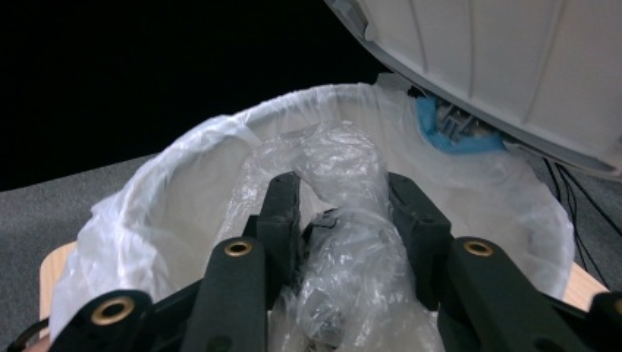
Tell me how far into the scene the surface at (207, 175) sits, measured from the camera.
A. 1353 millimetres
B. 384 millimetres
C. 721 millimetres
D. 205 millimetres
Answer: D. 205 millimetres
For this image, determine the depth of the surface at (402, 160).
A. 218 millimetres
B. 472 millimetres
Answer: A. 218 millimetres
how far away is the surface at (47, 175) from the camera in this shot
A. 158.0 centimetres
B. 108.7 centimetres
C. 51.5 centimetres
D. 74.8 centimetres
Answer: B. 108.7 centimetres
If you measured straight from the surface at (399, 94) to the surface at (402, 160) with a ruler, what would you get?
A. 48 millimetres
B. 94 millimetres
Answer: A. 48 millimetres
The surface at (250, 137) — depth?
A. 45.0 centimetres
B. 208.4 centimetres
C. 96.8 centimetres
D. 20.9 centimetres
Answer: D. 20.9 centimetres
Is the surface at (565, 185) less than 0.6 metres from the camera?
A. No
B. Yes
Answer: A. No
